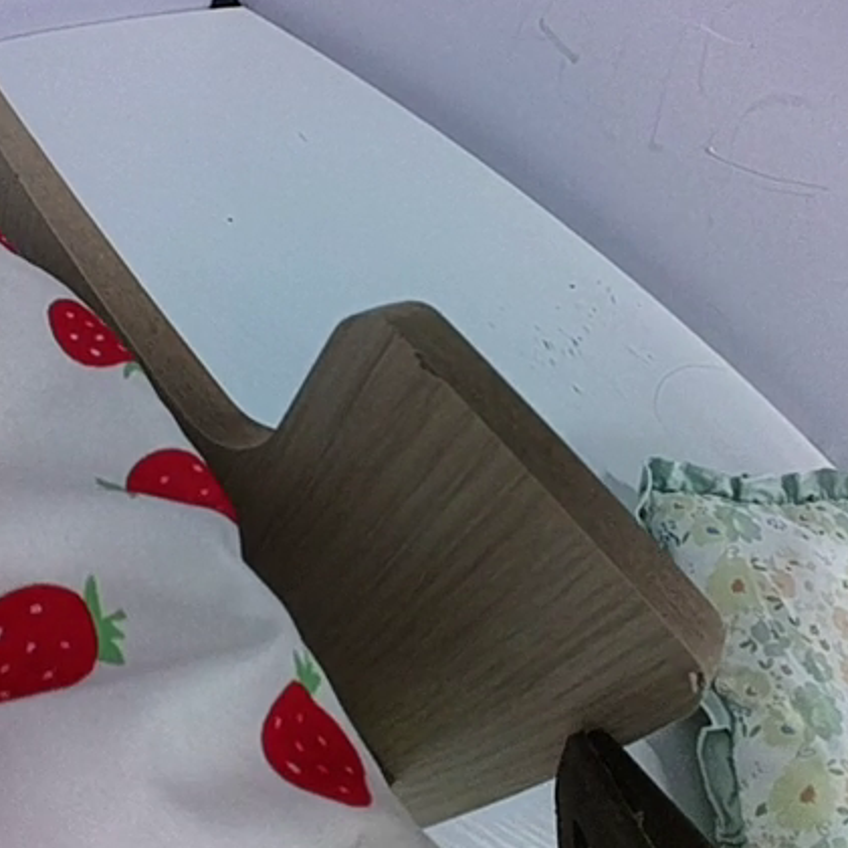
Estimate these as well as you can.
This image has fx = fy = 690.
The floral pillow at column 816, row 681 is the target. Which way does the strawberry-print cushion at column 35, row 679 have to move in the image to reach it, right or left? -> right
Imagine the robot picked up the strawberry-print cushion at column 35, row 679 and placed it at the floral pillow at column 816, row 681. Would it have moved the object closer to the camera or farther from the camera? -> farther
